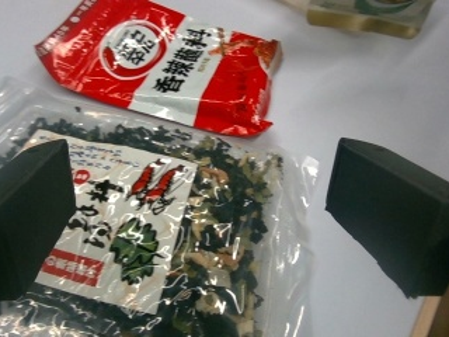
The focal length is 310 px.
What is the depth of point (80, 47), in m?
0.289
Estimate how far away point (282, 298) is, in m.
0.173
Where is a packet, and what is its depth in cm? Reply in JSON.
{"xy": [178, 259], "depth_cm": 16.4}
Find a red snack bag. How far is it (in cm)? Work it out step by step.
Position in the image: (155, 62)
Edge pixels: (55, 32), (270, 90)
Size in the image = sqrt((270 - 55)^2 + (90 - 32)^2) = 223 px
Physical size ≈ 20.9 cm
Distance from the camera = focal length * physical size / size in the image = 310 * 20.9 / 223 = 29.1 cm
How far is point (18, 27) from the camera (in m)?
0.332
